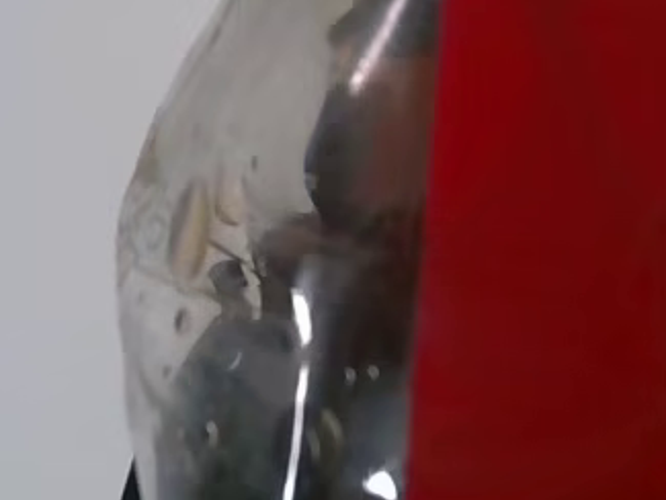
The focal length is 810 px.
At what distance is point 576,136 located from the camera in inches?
2.64

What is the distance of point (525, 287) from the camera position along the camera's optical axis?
66mm

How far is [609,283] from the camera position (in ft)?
0.220

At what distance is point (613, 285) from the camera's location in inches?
2.64

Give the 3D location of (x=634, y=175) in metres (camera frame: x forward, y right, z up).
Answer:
(0.066, 0.025, 0.006)

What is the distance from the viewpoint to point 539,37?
0.239 feet

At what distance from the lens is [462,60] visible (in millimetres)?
72

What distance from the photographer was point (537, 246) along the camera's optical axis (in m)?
0.067

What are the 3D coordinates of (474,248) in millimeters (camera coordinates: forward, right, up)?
(68, 12, 0)

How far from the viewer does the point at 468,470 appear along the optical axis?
6.1cm

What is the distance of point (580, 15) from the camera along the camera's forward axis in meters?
0.079
